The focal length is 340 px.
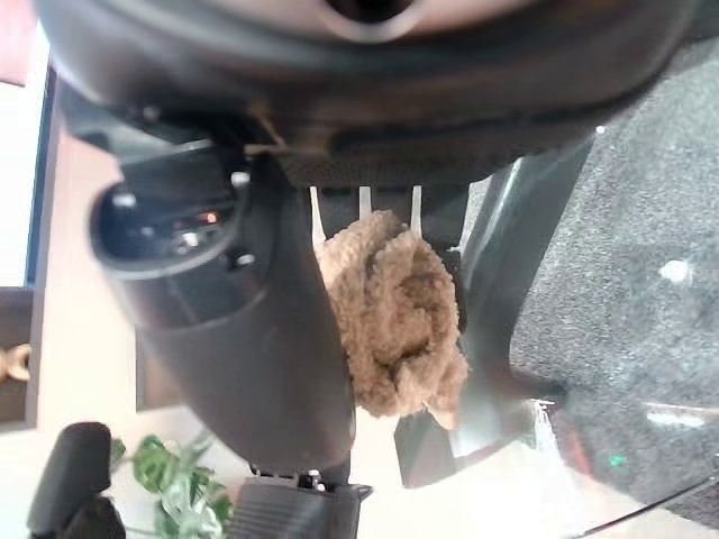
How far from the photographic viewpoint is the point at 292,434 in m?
0.087

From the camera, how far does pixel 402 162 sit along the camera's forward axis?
0.068 meters

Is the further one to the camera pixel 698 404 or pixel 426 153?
pixel 698 404

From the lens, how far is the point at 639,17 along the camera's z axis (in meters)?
0.040

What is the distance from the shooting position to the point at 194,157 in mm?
50

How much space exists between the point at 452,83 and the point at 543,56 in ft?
0.037

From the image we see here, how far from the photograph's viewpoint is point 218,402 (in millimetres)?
74

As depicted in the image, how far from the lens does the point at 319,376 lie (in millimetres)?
80

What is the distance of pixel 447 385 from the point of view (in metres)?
0.099

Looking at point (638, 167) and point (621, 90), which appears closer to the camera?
point (621, 90)

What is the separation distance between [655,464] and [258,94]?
688mm

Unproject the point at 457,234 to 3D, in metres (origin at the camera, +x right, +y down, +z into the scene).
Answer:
(0.035, -0.016, 0.116)

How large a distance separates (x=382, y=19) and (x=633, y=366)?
61.3 centimetres

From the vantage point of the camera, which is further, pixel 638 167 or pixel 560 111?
pixel 638 167

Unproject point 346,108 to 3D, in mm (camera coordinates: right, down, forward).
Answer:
(-1, -25, 48)

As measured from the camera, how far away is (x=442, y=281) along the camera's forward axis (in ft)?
0.310

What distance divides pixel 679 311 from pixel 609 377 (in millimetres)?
131

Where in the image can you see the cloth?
[398, 319]
